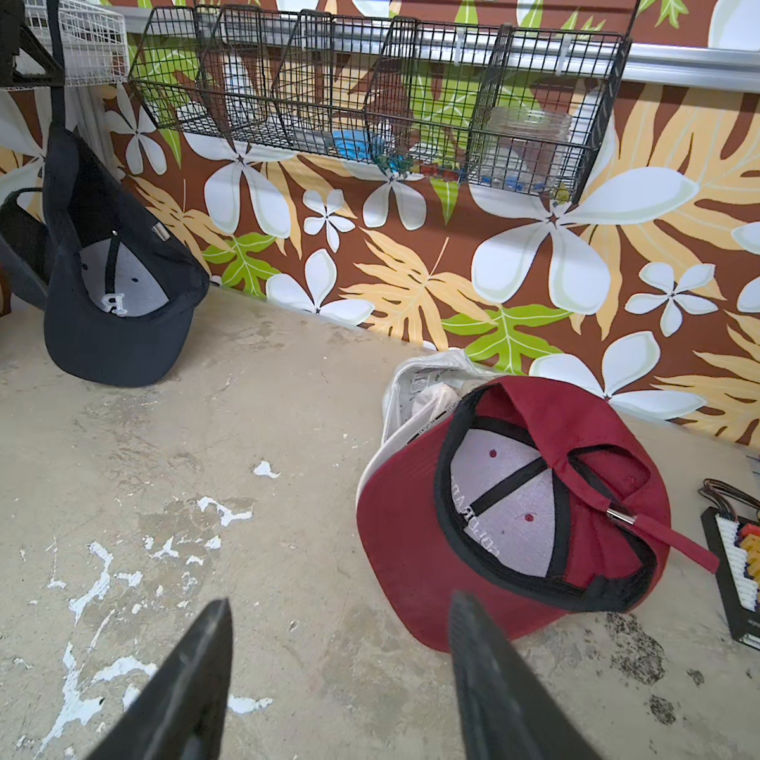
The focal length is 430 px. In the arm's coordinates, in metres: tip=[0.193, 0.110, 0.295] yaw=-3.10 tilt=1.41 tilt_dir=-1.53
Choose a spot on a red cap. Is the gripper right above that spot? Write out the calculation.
Red cap: pixel (411, 593)
Spot straight below the gripper: below the picture
Error right in the picture ≈ 0.076 m
Error up in the picture ≈ 0.156 m
Picture right, in the arm's axes = (cos(yaw), sin(yaw)) = (cos(-3.10), sin(-3.10)) = (-0.999, -0.042)
Picture up, in the arm's axes = (-sin(yaw), cos(yaw)) = (0.042, -0.999)
Move = error right × picture right + error up × picture up = 0.076 × (-0.999, -0.042) + 0.156 × (0.042, -0.999) = (-0.069, -0.159) m
Target = tip + move = (0.193, 0.110) + (-0.069, -0.159) = (0.124, -0.049) m
Distance to move = √((-0.069)² + (-0.159)²) = 0.173 m
Lined up (within 0.02 m)? 0.173 ≥ 0.02, so no
